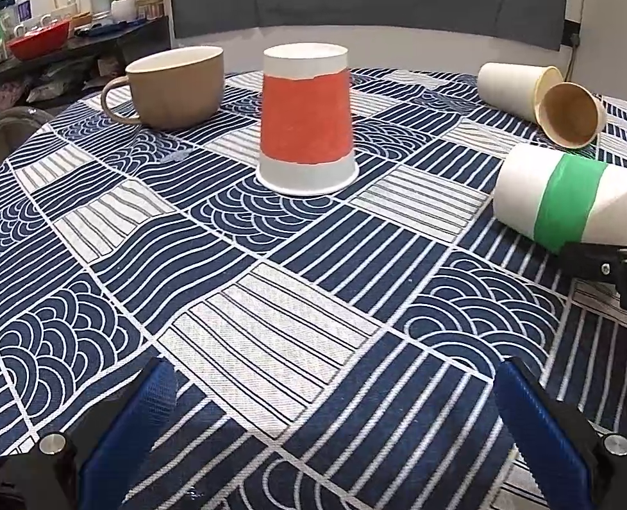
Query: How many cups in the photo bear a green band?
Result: One cup bears a green band.
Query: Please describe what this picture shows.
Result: The picture shows a table covered with a patterned navy and white cloth, on which a mug and several paper cups are placed, with gripper fingers visible at the lower edges.
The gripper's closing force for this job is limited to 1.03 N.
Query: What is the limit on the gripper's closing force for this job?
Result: The closing force is limited to 1.03 N.
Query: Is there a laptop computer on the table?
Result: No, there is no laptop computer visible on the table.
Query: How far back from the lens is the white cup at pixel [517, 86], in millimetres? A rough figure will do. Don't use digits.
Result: three hundred sixty-eight millimetres
